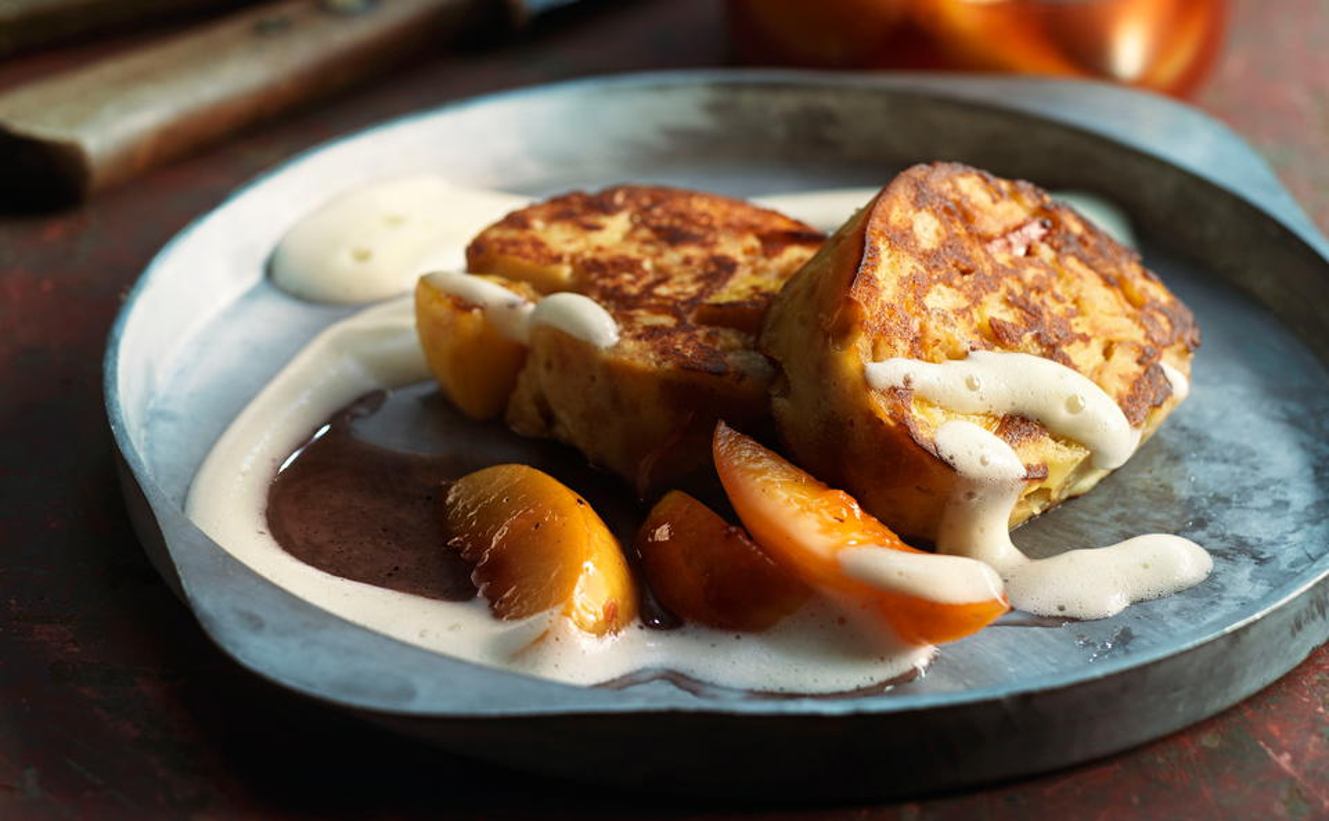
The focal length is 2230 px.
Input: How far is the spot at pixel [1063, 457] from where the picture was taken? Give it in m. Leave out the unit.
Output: 0.433
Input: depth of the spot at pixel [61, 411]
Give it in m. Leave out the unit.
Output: 0.492
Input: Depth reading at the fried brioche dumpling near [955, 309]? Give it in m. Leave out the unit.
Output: 0.442
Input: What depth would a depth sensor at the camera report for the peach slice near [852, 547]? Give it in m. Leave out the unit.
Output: 0.397
